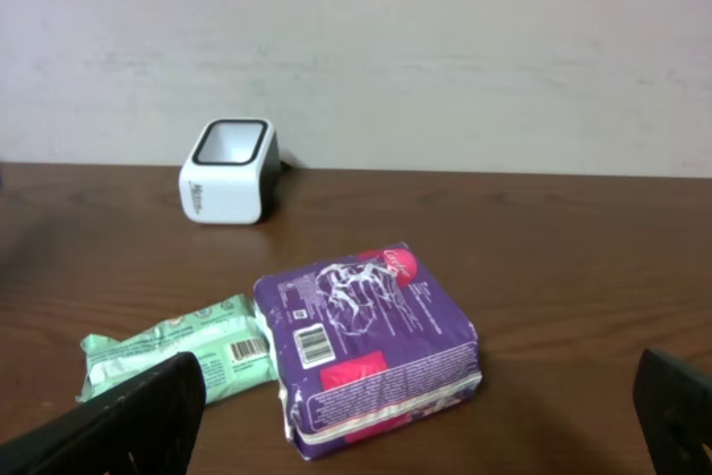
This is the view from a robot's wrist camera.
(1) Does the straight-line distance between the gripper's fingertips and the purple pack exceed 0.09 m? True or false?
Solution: true
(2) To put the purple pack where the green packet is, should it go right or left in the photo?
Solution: left
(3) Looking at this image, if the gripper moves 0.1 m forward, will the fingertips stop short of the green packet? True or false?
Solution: true
